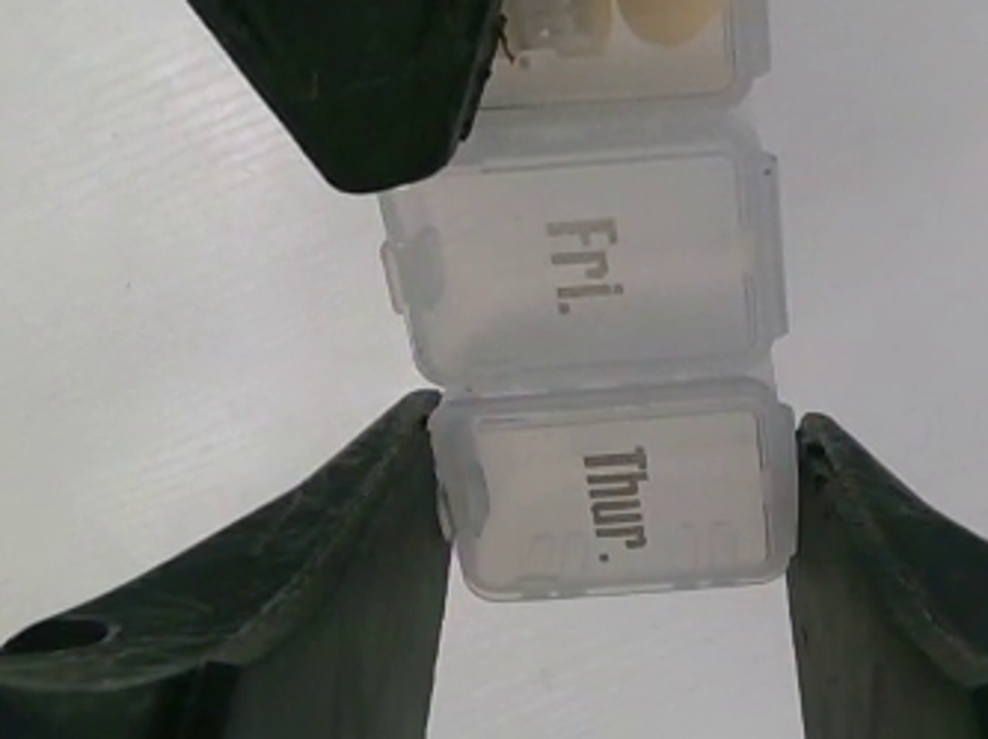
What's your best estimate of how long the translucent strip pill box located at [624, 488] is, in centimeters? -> 3.9
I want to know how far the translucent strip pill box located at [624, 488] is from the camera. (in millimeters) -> 126
